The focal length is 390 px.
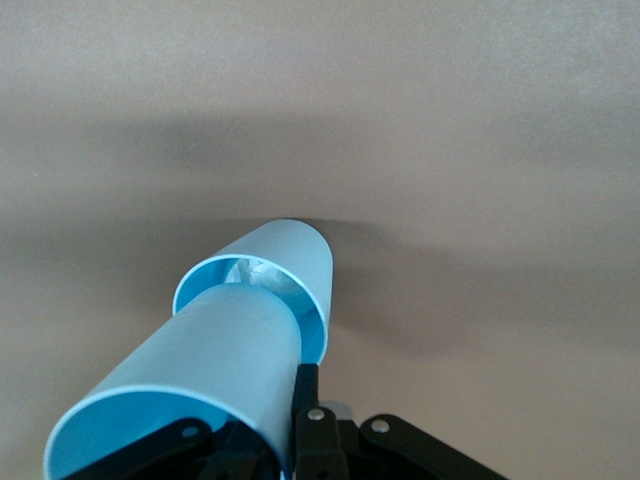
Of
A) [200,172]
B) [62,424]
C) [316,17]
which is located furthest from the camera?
[200,172]

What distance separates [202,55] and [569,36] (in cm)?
18.9

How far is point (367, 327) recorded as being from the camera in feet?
0.865

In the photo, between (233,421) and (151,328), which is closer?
(233,421)

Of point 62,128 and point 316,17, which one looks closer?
point 316,17

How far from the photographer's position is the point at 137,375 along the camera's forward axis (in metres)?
0.111

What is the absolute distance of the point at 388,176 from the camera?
0.224 m

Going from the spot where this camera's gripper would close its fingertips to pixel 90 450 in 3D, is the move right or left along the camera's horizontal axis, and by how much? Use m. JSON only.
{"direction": "left", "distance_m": 0.068}

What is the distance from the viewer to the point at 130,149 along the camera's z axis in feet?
0.798

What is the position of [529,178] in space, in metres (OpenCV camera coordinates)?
(0.113, -0.035, 0.211)

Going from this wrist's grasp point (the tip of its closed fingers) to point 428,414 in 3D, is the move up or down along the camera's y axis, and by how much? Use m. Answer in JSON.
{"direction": "down", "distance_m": 0.067}

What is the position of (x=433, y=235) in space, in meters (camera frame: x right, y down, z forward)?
(0.066, -0.004, 0.232)

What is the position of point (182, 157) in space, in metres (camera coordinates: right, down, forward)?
(-0.087, -0.052, 0.239)

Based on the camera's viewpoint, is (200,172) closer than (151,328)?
Yes

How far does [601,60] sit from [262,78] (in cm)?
17.1

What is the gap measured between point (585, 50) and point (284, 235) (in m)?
0.174

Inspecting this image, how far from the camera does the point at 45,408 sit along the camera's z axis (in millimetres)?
348

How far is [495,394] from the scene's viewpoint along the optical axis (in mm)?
265

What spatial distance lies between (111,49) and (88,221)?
0.376ft

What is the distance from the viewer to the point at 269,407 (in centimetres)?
12.0

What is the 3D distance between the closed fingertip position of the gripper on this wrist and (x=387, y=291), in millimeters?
106

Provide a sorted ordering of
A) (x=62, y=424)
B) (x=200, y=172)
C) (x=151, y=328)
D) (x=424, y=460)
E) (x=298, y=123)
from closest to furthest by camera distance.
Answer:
(x=424, y=460) < (x=62, y=424) < (x=298, y=123) < (x=200, y=172) < (x=151, y=328)

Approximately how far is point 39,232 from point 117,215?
0.068 m

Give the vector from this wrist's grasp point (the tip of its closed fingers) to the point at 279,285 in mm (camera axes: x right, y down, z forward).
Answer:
(-13, -36, 50)

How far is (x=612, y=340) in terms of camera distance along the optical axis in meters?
0.236

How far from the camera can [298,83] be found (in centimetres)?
21.2

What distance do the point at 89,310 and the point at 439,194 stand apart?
270mm
